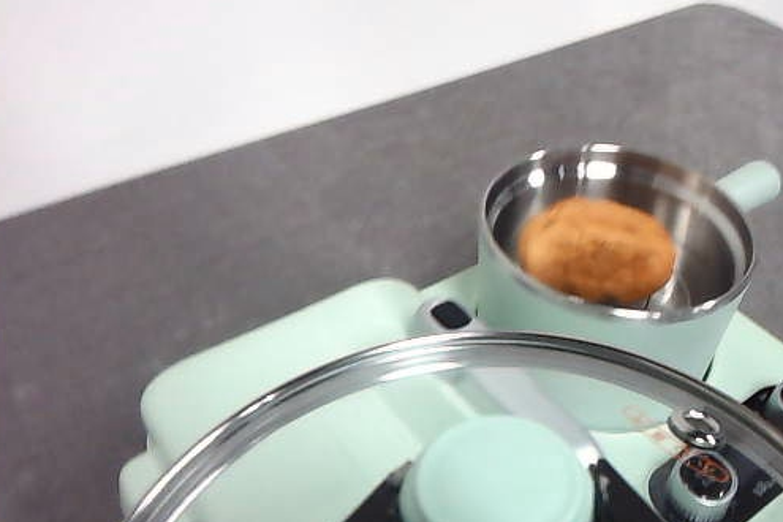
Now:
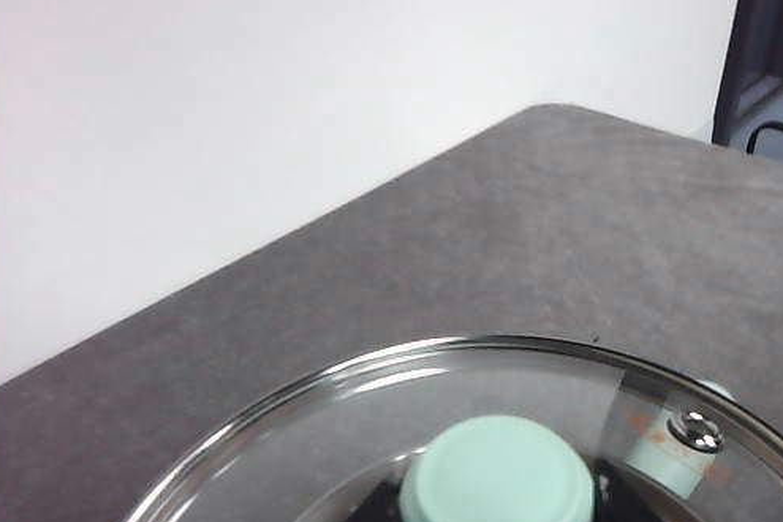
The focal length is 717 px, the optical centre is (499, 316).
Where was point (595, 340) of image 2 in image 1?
[704, 174]
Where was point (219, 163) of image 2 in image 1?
[459, 0]
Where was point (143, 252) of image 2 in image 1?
[399, 55]
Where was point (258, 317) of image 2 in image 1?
[467, 116]
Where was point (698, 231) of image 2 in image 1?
out of view
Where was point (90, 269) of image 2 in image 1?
[367, 59]
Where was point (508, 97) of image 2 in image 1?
out of view
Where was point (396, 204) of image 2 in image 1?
[573, 60]
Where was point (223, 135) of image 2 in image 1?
out of view
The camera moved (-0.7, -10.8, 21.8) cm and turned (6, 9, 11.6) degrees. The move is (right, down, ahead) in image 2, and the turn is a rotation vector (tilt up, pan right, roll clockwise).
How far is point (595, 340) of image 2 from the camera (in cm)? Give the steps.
Match in image 1: (704, 174)
Lens distortion: small
Without the rotation = (704, 174) rotated by (-6, -9, -11.6) degrees = (561, 228)
Shift in y = 228 − 340 = -112 px
Pixels from centre = 228 − 316 = -88 px
Depth = (focal length × move down − pixels from centre × move ahead) ÷ shift = (717 × (-10.8) − (-88) × 21.8) ÷ (-112) = (-7743.6 − (-1918.4)) ÷ (-112) = -5825.2 ÷ (-112) = 52.0 cm
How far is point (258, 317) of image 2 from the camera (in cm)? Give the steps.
Match in image 1: (467, 116)
Lens distortion: small
Without the rotation = (467, 116) rotated by (-6, -9, -11.6) degrees = (323, 213)
Shift in y = 213 − 317 = -104 px
Pixels from centre = 213 − 316 = -103 px
Depth = (focal length × move down − pixels from centre × move ahead) ÷ shift = (717 × (-10.8) − (-103) × 21.8) ÷ (-104) = (-7743.6 − (-2245.4)) ÷ (-104) = -5498.2 ÷ (-104) = 52.9 cm
